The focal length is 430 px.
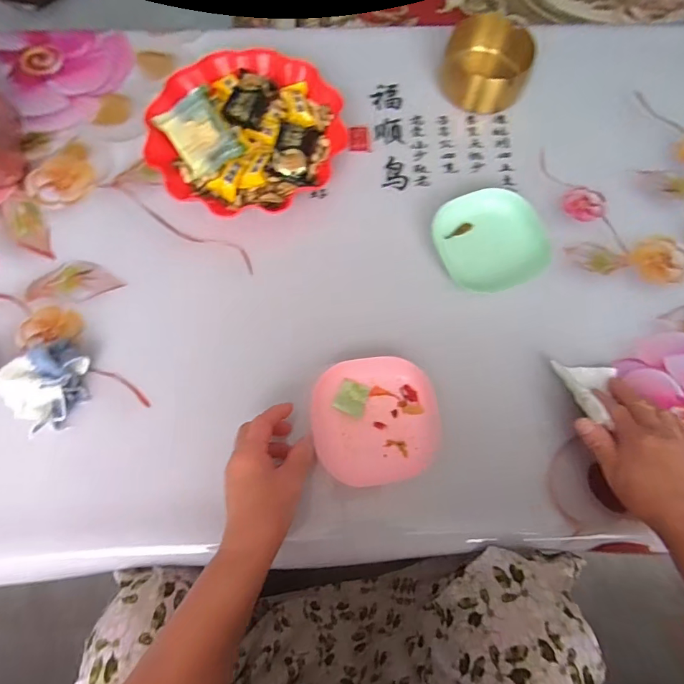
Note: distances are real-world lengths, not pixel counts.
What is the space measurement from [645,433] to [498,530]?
7.32 inches

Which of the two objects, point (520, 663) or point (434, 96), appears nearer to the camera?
point (520, 663)

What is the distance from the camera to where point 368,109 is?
579 mm

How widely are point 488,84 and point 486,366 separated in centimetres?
36.8

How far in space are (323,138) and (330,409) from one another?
333mm

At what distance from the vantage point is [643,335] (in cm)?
48.9

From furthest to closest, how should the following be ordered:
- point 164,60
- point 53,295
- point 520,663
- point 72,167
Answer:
point 164,60
point 72,167
point 53,295
point 520,663

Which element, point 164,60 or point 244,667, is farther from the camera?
point 164,60

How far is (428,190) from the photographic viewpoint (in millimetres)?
543

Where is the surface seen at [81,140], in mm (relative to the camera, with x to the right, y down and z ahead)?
(-337, -260, 558)

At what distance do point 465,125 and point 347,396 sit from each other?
40.3cm

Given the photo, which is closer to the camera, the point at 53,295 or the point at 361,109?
the point at 53,295

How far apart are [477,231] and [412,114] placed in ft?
0.647

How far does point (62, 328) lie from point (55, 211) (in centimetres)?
15.4

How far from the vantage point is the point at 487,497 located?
1.635 ft

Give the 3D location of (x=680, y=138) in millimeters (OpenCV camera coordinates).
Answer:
(434, -261, 548)

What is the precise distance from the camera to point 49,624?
0.765m

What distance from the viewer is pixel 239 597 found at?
310 mm

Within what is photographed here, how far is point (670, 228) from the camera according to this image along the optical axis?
21.56 inches

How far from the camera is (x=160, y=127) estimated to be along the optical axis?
0.512m

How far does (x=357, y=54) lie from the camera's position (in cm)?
60.7

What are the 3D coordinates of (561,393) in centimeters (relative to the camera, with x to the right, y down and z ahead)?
(24.2, 5.8, 47.2)

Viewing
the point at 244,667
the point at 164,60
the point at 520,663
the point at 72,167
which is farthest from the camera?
the point at 164,60
